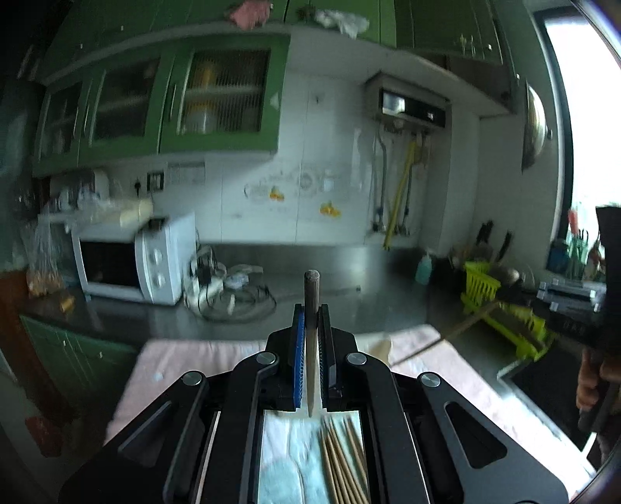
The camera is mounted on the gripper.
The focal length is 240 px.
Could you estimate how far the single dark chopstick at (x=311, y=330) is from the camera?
The depth is 0.113 m.

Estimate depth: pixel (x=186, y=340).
Looks like 0.505 m.

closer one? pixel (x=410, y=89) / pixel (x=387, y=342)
Pixel (x=387, y=342), it seems.

